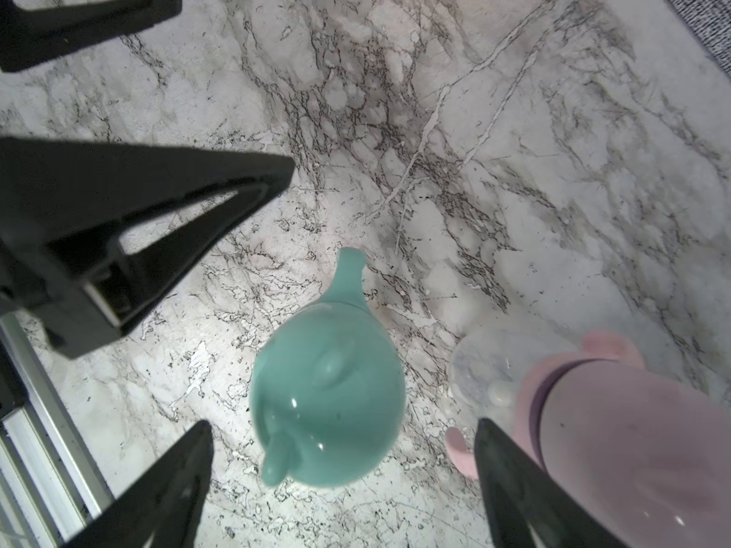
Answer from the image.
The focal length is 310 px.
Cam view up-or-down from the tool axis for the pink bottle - down
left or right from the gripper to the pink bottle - right
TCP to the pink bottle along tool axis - 0.6 cm
